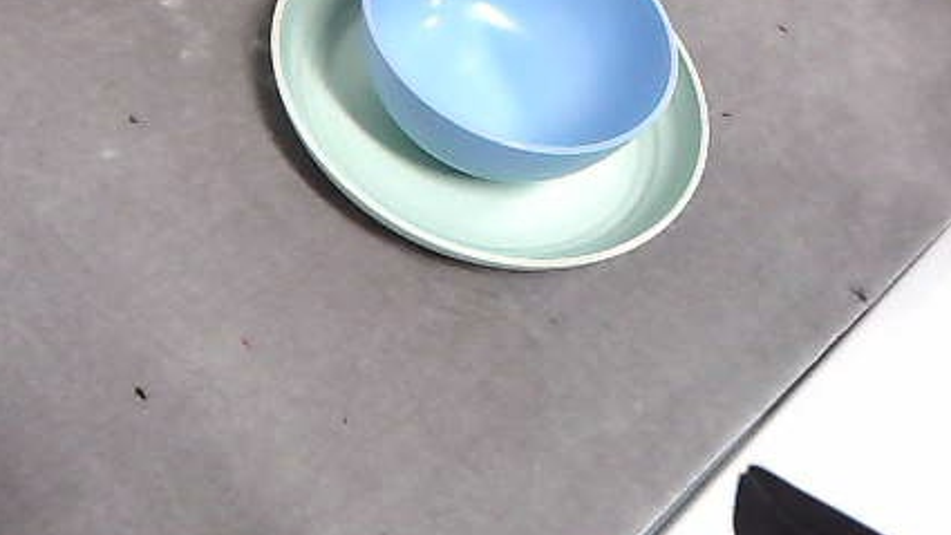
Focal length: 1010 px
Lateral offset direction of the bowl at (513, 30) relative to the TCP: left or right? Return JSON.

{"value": "right"}

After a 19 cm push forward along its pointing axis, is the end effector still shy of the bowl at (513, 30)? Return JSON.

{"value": true}

